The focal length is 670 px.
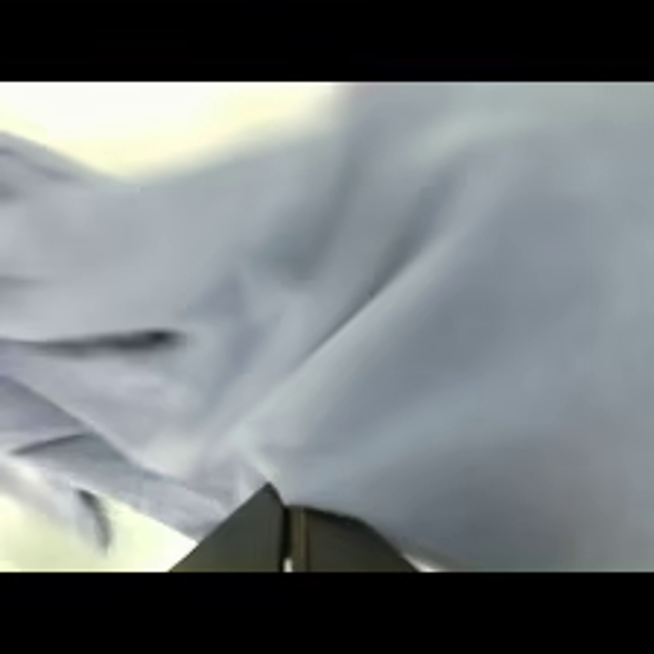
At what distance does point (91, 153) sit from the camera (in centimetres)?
28.8

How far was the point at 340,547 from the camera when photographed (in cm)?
14.2

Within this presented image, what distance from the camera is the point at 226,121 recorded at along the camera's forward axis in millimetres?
233

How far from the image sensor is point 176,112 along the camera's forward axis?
24.5 cm

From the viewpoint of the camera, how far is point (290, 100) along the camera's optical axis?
0.215 meters

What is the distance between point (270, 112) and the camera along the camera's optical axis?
0.732 ft

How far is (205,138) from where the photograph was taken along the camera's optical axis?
24.4cm

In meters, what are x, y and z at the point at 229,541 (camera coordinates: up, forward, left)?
(-0.038, 0.144, 0.012)

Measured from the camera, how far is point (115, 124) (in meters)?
0.270

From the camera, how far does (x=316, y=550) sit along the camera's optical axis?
14.4 cm
